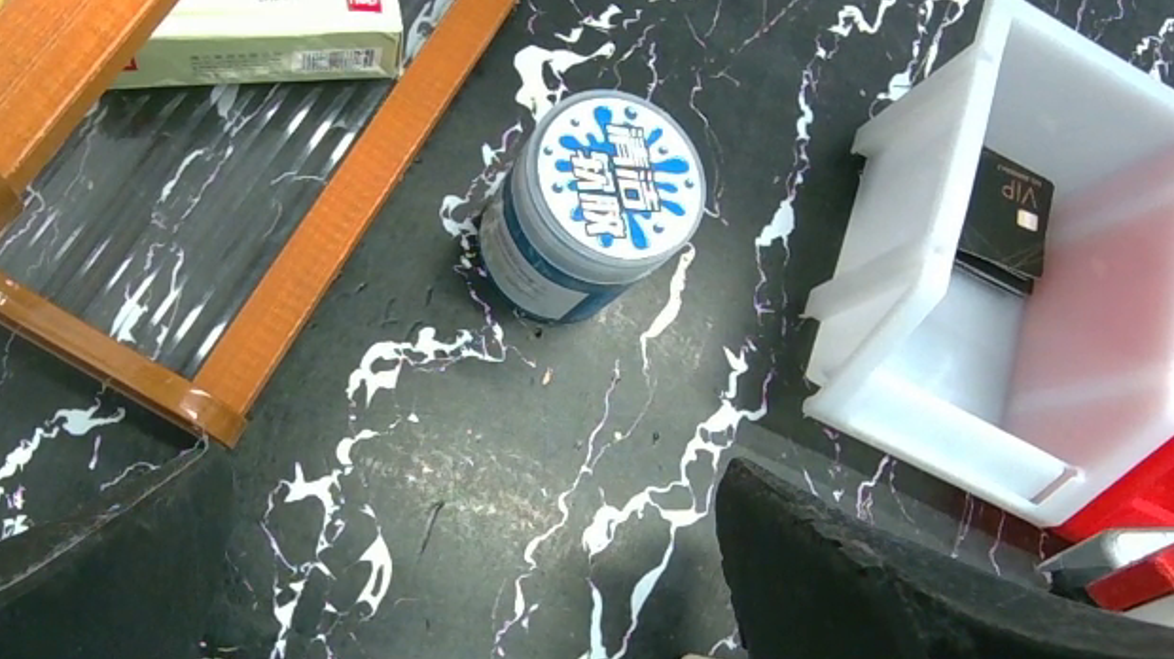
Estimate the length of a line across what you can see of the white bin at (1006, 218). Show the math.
Actual size ≈ 18.4 cm
Edges: (929, 471), (1126, 63)
Size in pixels = √((1126 - 929)² + (471 - 63)²) = 453 px
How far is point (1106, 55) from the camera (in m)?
0.326
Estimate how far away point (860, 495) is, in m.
0.349
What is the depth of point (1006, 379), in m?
0.376
